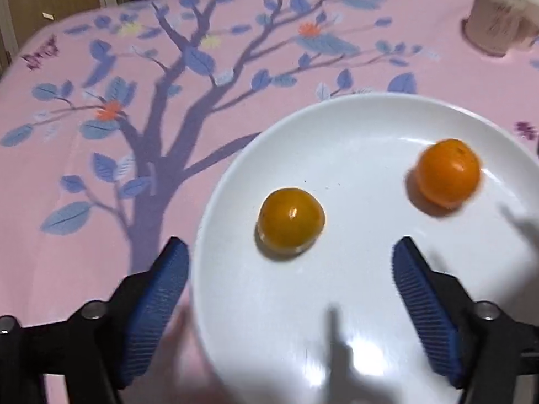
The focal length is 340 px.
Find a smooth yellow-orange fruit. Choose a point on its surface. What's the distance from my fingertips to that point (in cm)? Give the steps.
Where the fingertips would meet: at (289, 245), depth ≈ 13.1 cm
Smooth yellow-orange fruit: at (291, 220), depth ≈ 18.1 cm
Ahead = object depth - fingertip depth = 18.1 - 13.1 = 5.0 cm
Right of the fingertips ≈ 0.1 cm
Down from the fingertips ≈ -0.1 cm
Distance = √(ahead² + right² + down²) = √(5.0² + 0.1² + (-0.1)²) = 5.0 cm
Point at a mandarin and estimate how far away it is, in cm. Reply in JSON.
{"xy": [448, 173], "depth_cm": 19.7}
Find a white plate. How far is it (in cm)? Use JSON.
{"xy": [532, 213], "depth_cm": 20.5}
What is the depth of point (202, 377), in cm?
15.9
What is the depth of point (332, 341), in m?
0.169
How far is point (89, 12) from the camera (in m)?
0.414
